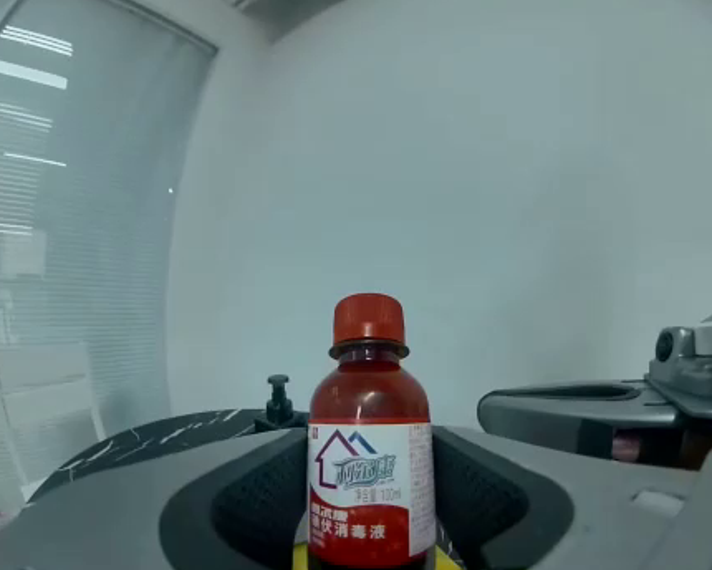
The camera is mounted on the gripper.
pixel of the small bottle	(371,458)
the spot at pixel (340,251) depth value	32.3 in
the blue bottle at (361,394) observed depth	not in frame
